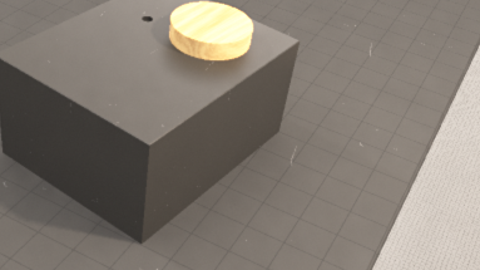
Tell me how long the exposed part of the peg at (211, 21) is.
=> approximately 0.4 inches
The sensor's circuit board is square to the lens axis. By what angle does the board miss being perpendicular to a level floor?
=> approximately 37 degrees
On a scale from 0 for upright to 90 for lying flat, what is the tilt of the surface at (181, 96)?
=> approximately 90 degrees
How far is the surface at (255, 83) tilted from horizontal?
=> approximately 90 degrees
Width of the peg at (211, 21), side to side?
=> approximately 1.9 inches
